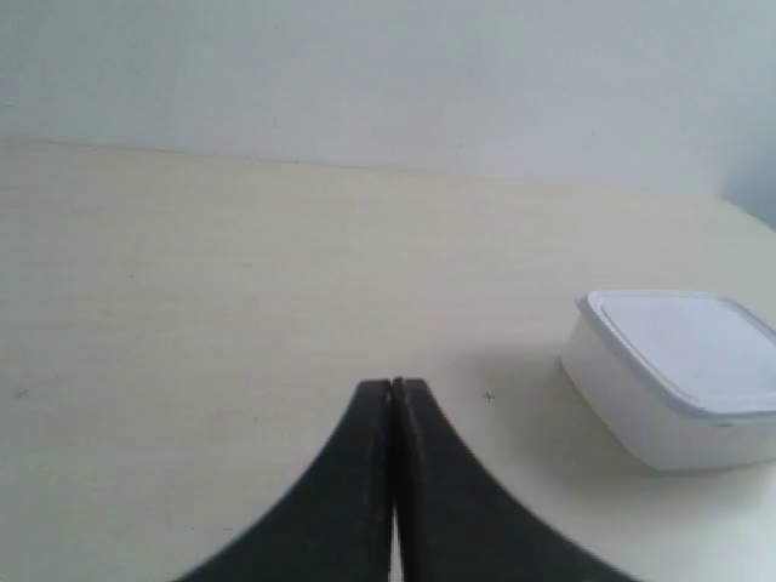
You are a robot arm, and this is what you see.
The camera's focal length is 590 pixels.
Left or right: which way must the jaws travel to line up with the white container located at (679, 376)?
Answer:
right
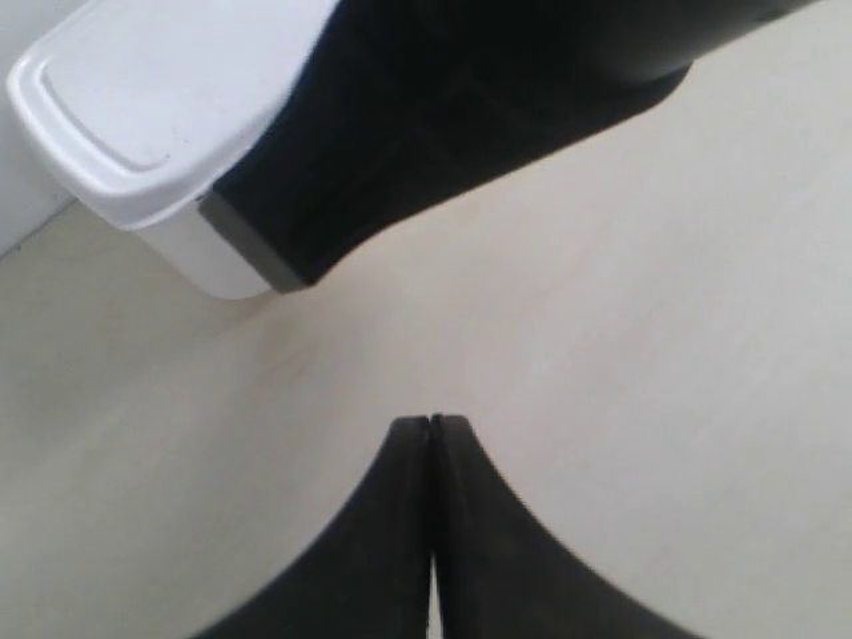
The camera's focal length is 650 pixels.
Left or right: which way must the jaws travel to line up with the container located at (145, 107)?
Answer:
left
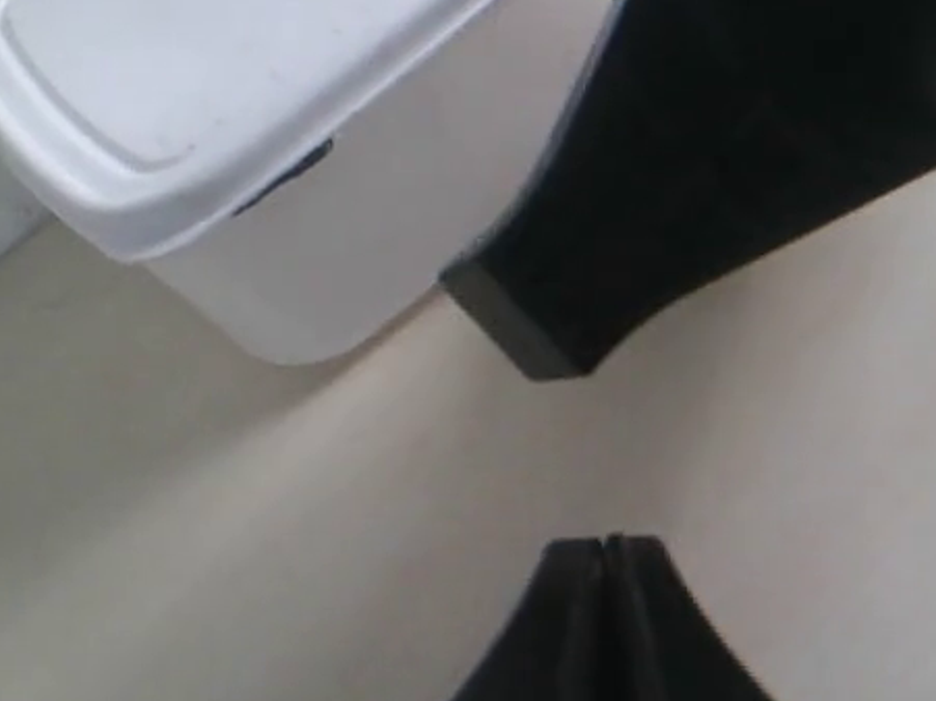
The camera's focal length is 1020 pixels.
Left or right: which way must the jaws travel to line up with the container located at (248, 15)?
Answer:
left
